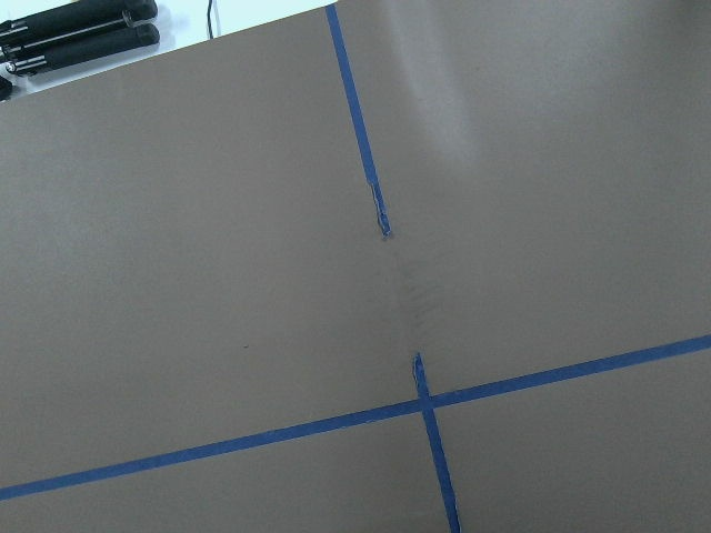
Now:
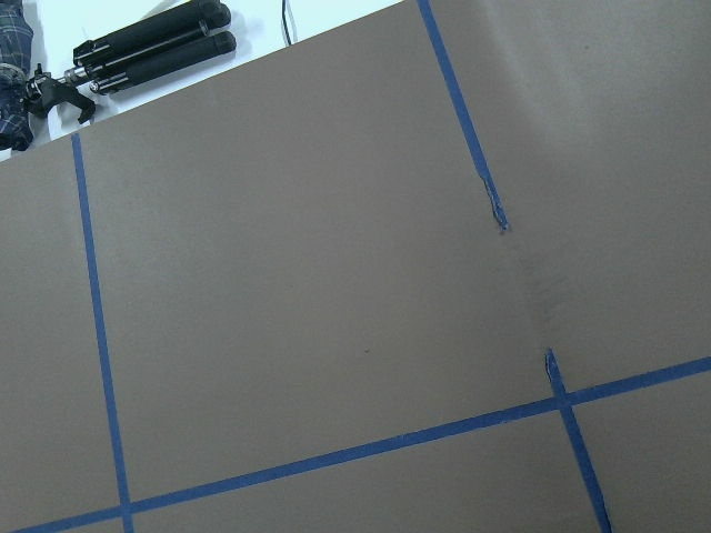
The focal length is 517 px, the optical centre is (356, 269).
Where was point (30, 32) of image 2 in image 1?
out of view
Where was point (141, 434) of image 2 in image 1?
[106, 425]
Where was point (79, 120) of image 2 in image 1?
out of view
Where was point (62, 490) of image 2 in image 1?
[26, 482]
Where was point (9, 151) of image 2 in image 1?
out of view
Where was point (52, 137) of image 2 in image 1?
out of view
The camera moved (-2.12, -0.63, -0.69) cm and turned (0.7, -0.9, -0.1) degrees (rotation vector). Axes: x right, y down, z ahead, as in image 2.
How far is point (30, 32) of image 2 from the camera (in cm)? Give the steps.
Match in image 1: out of view, so can't triangulate
Depth by eye ≈ 73.6 cm
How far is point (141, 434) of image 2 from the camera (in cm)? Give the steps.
Match in image 1: (106, 425)
Lens distortion: small
Without the rotation = (106, 425) rotated by (-0.7, 0.9, 0.1) degrees = (115, 430)
Parallax in x = 115 − 141 = -26 px
Pixels from centre = 115 − 356 = -241 px
Depth = (focal length × move right − pixels from centre × move ahead) / parallax = (517 × (-2.12) − (-241) × (-0.69)) / (-26) = (-1096.04 − 166.29) / (-26) = -1262.33 / (-26) = 48.6 cm
